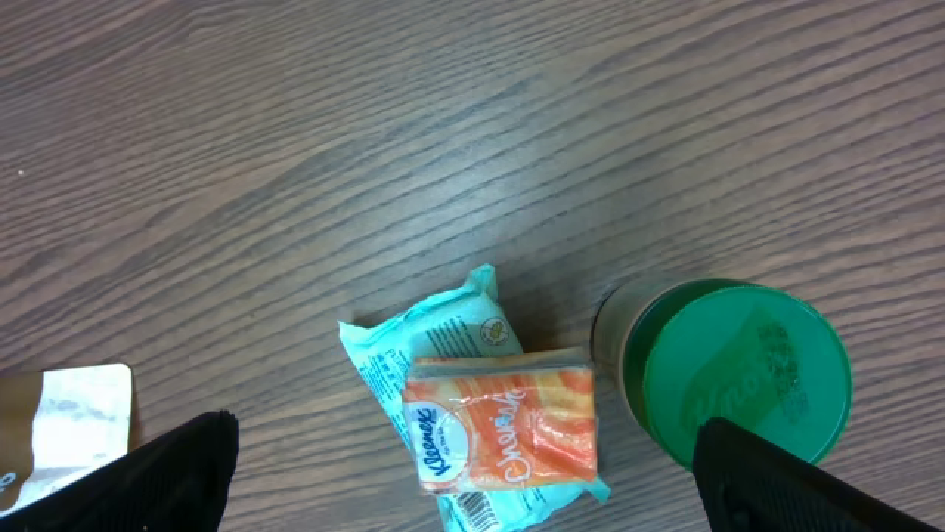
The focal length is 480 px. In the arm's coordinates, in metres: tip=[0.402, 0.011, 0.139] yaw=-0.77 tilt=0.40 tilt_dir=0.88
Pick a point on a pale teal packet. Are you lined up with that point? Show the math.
Pale teal packet: pixel (454, 325)
Going straight down, the gripper lands at: (478, 337)
Offset right in the image ≈ -0.011 m
Offset up in the image ≈ 0.005 m
Image right, in the arm's axes = (cos(yaw), sin(yaw)) = (cos(-0.77), sin(-0.77)) = (0.718, -0.696)
Image up, in the arm's axes = (-sin(yaw), cos(yaw)) = (0.696, 0.718)
Move = offset right × image right + offset up × image up = -0.011 × (0.718, -0.696) + 0.005 × (0.696, 0.718) = (-0.004, 0.011) m
New position = tip + move = (0.402, 0.011) + (-0.004, 0.011) = (0.398, 0.022) m
Distance to move = √((-0.004)² + 0.011²) = 0.012 m
Lined up (within 0.02 m)? 0.012 < 0.02, so yes
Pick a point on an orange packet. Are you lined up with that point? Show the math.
Orange packet: pixel (496, 411)
Going straight down, the gripper lands at: (478, 337)
Offset right in the image ≈ 0.007 m
Offset up in the image ≈ -0.025 m
Image right, in the arm's axes = (cos(yaw), sin(yaw)) = (cos(-0.77), sin(-0.77)) = (0.718, -0.696)
Image up, in the arm's axes = (-sin(yaw), cos(yaw)) = (0.696, 0.718)
Move = offset right × image right + offset up × image up = 0.007 × (0.718, -0.696) + (-0.025) × (0.696, 0.718) = (-0.012, -0.023) m
New position = tip + move = (0.402, 0.011) + (-0.012, -0.023) = (0.390, -0.012) m
Distance to move = √((-0.012)² + (-0.023)²) = 0.026 m
Lined up (within 0.02 m)? 0.026 ≥ 0.02, so no
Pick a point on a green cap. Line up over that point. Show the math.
Green cap: pixel (746, 361)
Going straight down, the gripper lands at: (478, 337)
Offset right in the image ≈ 0.087 m
Offset up in the image ≈ 0.002 m
Image right, in the arm's axes = (cos(yaw), sin(yaw)) = (cos(-0.77), sin(-0.77)) = (0.718, -0.696)
Image up, in the arm's axes = (-sin(yaw), cos(yaw)) = (0.696, 0.718)
Move = offset right × image right + offset up × image up = 0.087 × (0.718, -0.696) + 0.002 × (0.696, 0.718) = (0.064, -0.059) m
New position = tip + move = (0.402, 0.011) + (0.064, -0.059) = (0.466, -0.048) m
Distance to move = √(0.064² + (-0.059)²) = 0.087 m
Lined up before moving (within 0.02 m)? 0.087 ≥ 0.02, so no
